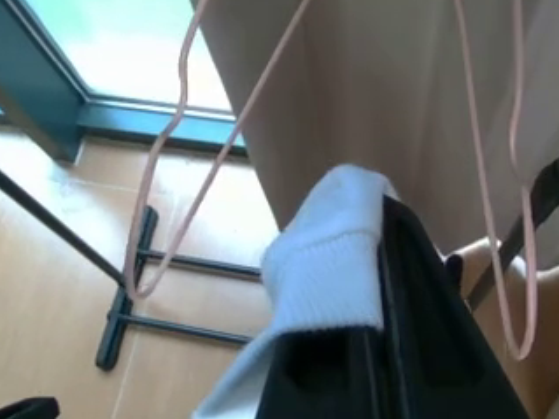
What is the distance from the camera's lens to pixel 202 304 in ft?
4.495

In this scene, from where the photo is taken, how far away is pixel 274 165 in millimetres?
1081

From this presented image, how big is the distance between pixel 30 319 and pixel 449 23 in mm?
1191

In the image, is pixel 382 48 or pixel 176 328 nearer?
pixel 382 48

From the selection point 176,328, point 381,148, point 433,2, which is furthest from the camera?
point 176,328

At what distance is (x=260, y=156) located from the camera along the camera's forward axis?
1040 millimetres

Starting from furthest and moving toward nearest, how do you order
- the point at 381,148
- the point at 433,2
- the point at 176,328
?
1. the point at 176,328
2. the point at 381,148
3. the point at 433,2

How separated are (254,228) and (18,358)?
2.080ft

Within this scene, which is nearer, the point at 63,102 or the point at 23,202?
the point at 23,202

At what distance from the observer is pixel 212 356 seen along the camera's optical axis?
131.7 centimetres

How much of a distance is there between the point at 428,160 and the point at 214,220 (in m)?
0.649

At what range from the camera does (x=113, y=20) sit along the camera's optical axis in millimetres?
1270

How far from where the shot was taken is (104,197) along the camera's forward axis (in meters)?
1.516

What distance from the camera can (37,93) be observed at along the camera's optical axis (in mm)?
1403

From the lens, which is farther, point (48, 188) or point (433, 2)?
point (48, 188)

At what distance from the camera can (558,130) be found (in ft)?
2.612

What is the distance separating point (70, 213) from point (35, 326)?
11.68 inches

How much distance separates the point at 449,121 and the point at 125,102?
98.6 cm

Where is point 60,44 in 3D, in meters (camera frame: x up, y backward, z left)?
(0.390, -1.407, 0.516)

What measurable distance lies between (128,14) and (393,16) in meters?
0.744

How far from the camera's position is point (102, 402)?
4.272 feet

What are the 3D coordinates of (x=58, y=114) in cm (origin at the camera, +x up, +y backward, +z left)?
(23.8, -149.7, 55.6)

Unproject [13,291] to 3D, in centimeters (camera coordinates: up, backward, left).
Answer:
(-20.4, -144.1, 65.3)
